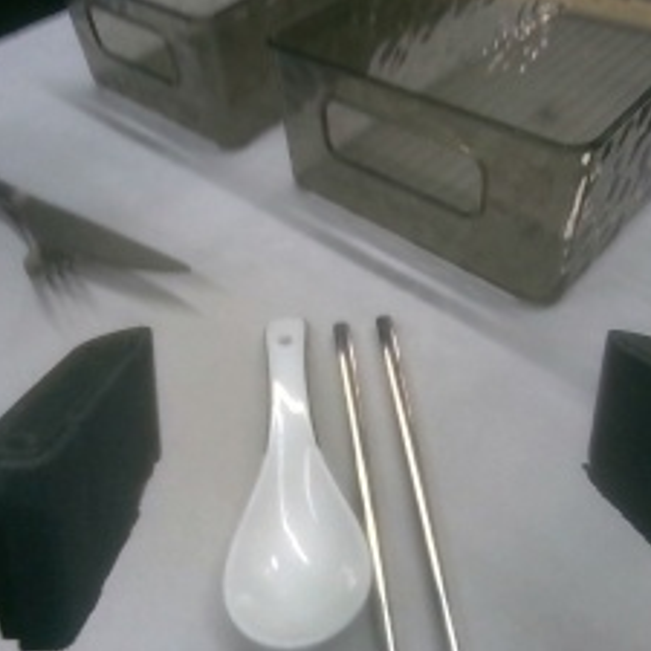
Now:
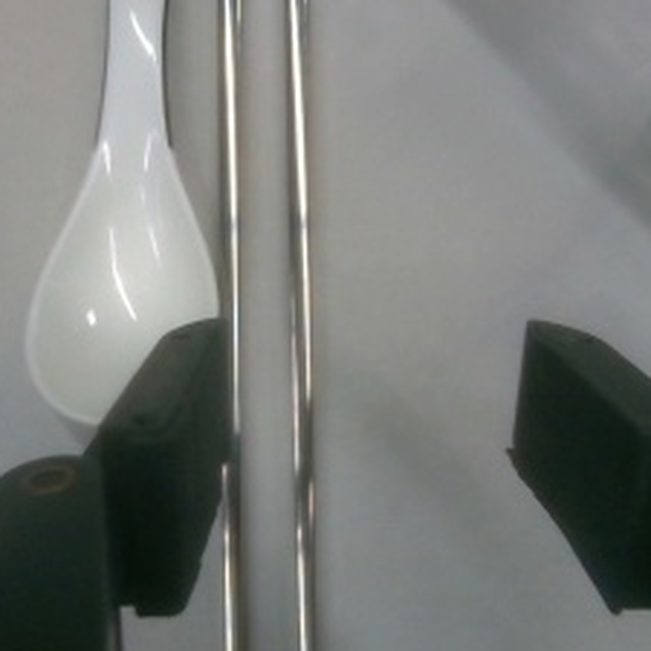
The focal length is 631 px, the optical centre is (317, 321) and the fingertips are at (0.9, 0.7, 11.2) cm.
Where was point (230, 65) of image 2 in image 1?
[353, 416]
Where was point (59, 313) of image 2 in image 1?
[249, 563]
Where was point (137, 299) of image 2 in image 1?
[306, 548]
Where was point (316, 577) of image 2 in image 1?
out of view
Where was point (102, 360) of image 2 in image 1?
[285, 595]
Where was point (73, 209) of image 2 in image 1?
[252, 494]
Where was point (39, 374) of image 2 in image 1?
[235, 612]
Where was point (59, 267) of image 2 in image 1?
[244, 533]
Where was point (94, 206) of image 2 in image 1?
[267, 491]
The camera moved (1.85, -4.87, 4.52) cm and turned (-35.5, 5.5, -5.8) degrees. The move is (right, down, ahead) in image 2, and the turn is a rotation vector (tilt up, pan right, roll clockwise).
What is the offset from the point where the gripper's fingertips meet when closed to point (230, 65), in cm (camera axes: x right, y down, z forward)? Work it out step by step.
Match in image 1: (353, 416)
Lens distortion: small
With the camera's turn undone = (353, 416) rotated by (35.5, -5.5, 5.8) degrees = (302, 1)
Disparity in x = 302 - 230 = 72 px
Pixels from centre = 302 - 317 = -15 px
Depth = (focal length × move right - pixels from centre × move ahead) / disparity = (631 × 1.85 - (-15) × 4.52) / 72 = (1167.35 - (-67.8)) / 72 = 1235.15 / 72 = 17.2 cm
Right of the camera = (x - centre x) × depth / focal length = (230 - 317) × 17.2 / 631 = -2.4 cm
Down from the camera = (y - centre y) × depth / focal length = (65 - 321) × 17.2 / 631 = -7.0 cm
From the fingertips = (right, down, depth) - fingertips = (-2.4, -7.0, 17.2) - (0.9, 0.7, 11.2) = (-3.3, -7.7, 6.0) cm
Would closing now pinch that exact spot? no
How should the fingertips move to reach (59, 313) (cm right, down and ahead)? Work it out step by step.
Match in image 1: (249, 563)
Lens distortion: small
With the camera's turn undone = (249, 563) rotated by (35.5, -5.5, 5.8) degrees = (185, 147)
Disparity in y = 147 - 313 = -166 px
Pixels from centre = 147 - 321 = -174 px
Depth = (focal length × move down - pixels from centre × move ahead) / disparity = (631 × (-4.87) - (-174) × 4.52) / (-166) = (-3072.97 - (-786.48)) / (-166) = -2286.49 / (-166) = 13.8 cm
Right of the camera = (x - centre x) × depth / focal length = (59 - 317) × 13.8 / 631 = -5.6 cm
Down from the camera = (y - centre y) × depth / focal length = (313 - 321) × 13.8 / 631 = -0.2 cm
From the fingertips = (right, down, depth) - fingertips = (-5.6, -0.2, 13.8) - (0.9, 0.7, 11.2) = (-6.5, -0.9, 2.6) cm
Would closing now pinch that exact spot? no
